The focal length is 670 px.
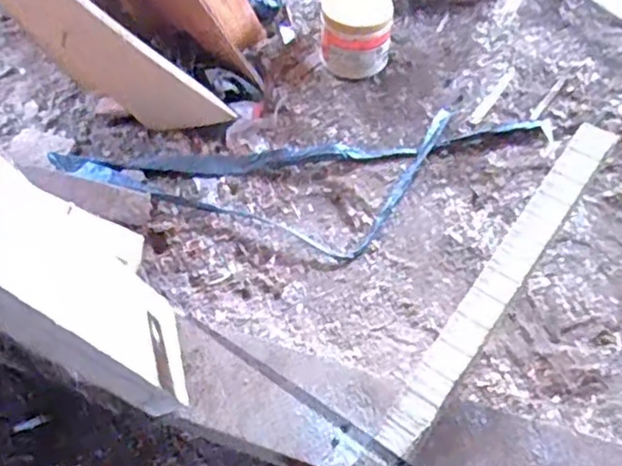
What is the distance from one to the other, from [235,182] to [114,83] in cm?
19.4

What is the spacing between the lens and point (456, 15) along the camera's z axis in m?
1.028

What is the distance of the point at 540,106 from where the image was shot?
91.8 centimetres

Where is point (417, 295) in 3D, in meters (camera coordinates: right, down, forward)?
(0.121, 0.071, 0.760)

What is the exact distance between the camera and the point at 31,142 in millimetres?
900

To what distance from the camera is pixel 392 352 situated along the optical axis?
708mm

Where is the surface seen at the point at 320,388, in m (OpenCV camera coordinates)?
(0.008, 0.131, 0.562)

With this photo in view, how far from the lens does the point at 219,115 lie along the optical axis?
2.808ft

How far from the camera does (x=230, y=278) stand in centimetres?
75.6

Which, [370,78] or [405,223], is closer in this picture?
[405,223]

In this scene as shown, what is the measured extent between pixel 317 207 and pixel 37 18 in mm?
386

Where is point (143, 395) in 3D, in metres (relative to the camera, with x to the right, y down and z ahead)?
(-0.128, 0.125, 0.512)

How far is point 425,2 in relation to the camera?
103.7 cm

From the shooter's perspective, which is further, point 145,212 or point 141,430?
point 145,212

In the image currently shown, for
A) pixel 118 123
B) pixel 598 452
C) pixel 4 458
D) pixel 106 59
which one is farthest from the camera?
pixel 118 123

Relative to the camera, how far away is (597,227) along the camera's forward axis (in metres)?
0.802

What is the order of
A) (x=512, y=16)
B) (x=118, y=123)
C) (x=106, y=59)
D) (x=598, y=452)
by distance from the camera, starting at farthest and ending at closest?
(x=512, y=16)
(x=118, y=123)
(x=106, y=59)
(x=598, y=452)

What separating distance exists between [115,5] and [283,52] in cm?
26.5

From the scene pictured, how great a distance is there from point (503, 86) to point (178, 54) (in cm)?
45.6

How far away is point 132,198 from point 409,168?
0.350 meters

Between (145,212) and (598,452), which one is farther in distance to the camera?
(145,212)

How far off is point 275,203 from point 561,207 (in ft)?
1.231

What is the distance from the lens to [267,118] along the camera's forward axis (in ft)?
2.982
